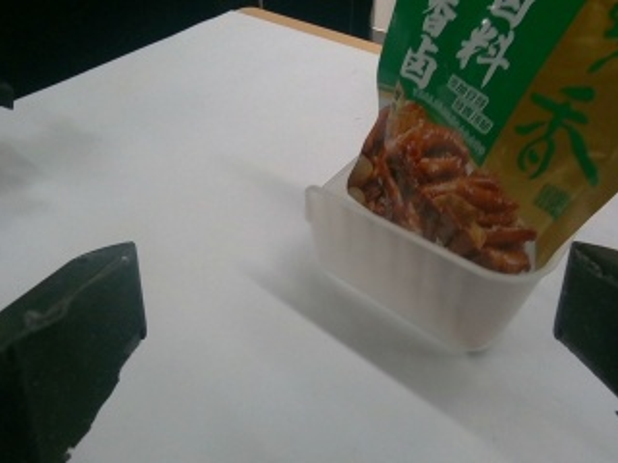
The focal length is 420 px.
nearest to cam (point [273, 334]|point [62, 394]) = point [62, 394]
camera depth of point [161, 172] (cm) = 39.2
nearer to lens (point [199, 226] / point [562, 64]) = point [562, 64]
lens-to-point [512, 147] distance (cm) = 19.5
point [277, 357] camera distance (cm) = 26.0
